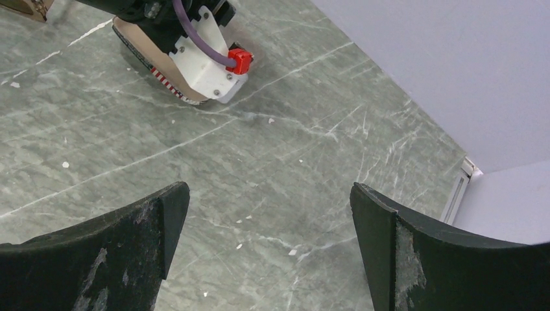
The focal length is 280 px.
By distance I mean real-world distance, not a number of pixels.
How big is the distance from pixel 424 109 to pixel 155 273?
58.1cm

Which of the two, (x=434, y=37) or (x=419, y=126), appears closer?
(x=434, y=37)

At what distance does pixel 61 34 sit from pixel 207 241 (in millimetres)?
329

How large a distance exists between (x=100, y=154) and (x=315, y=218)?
29.6 cm

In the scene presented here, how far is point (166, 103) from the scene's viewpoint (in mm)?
384

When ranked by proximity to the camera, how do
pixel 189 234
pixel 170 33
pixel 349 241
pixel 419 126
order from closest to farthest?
pixel 170 33, pixel 189 234, pixel 349 241, pixel 419 126

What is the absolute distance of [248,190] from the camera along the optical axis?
1.284 ft

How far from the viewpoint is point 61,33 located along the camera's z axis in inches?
14.23

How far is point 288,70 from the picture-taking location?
472 millimetres

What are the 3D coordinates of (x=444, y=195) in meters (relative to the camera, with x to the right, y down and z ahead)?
(0.306, 0.077, 0.520)

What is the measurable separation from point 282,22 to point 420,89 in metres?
0.29

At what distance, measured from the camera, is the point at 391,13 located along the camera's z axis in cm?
47.1

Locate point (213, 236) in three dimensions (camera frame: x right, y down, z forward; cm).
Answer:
(-8.6, 10.5, 35.9)

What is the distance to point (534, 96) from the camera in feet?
1.41

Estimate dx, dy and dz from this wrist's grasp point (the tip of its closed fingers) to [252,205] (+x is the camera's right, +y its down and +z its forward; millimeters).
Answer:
(-32, 52, 238)

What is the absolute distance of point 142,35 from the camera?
0.39 m

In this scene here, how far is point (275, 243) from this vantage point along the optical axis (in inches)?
15.13

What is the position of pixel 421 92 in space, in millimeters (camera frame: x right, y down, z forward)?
(273, -119, 540)

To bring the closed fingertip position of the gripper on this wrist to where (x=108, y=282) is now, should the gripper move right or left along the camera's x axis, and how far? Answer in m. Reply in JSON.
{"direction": "left", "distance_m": 0.044}

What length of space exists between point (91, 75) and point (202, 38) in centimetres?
19.2

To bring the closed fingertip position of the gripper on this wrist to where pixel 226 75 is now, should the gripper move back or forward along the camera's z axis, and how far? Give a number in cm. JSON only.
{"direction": "forward", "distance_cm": 11.9}

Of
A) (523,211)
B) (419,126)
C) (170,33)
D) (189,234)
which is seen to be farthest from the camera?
(419,126)

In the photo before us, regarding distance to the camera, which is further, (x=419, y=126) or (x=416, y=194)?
(x=419, y=126)

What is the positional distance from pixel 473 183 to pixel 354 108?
1.031 ft

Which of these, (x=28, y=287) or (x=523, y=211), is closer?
(x=28, y=287)

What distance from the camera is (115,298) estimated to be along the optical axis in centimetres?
8.3

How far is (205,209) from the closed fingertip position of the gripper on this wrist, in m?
0.24
